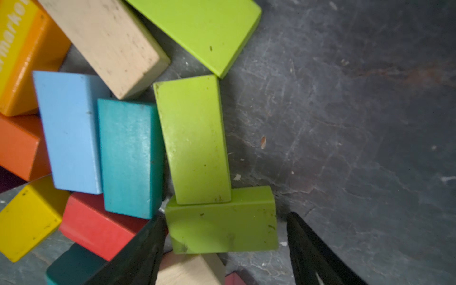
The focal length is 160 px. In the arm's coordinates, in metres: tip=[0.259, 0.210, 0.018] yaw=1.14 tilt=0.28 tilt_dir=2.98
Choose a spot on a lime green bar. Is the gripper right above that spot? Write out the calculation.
Lime green bar: pixel (222, 222)
Going straight down, the gripper lands at: (225, 229)
Error right in the image: about -0.001 m
Error up in the image: about 0.011 m
Image right, in the arm's axes = (cos(yaw), sin(yaw)) = (cos(1.14), sin(1.14)) = (0.418, 0.909)
Image up, in the arm's axes = (-sin(yaw), cos(yaw)) = (-0.909, 0.418)
Move = error right * image right + error up * image up = -0.001 * (0.418, 0.909) + 0.011 * (-0.909, 0.418) = (-0.010, 0.004) m
New position = tip + move = (0.259, 0.210) + (-0.010, 0.004) = (0.249, 0.214) m
Length of the move = sqrt((-0.010)^2 + 0.004^2) = 0.011 m
Lined up (within 0.02 m)? 0.011 < 0.02, so yes
